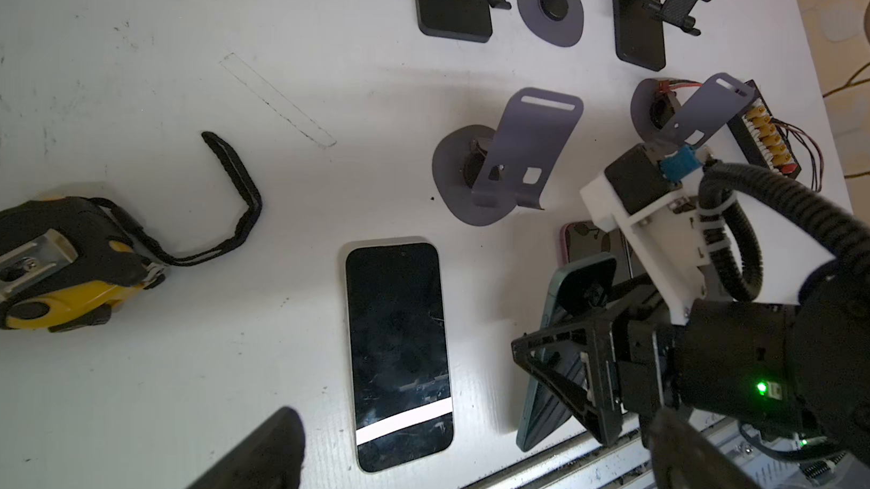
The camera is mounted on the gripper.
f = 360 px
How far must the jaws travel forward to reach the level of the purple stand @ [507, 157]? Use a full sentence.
Only counting the approach direction, the purple stand @ [507, 157] is forward of the fingertip plane by 17.9 cm.

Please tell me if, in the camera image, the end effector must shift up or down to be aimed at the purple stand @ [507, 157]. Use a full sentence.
To aim directly at the purple stand @ [507, 157], the end effector must shift, in its own camera frame, up.

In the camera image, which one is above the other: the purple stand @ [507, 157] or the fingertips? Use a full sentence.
The purple stand @ [507, 157] appears above the fingertips in the camera image.

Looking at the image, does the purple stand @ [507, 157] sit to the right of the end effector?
Yes

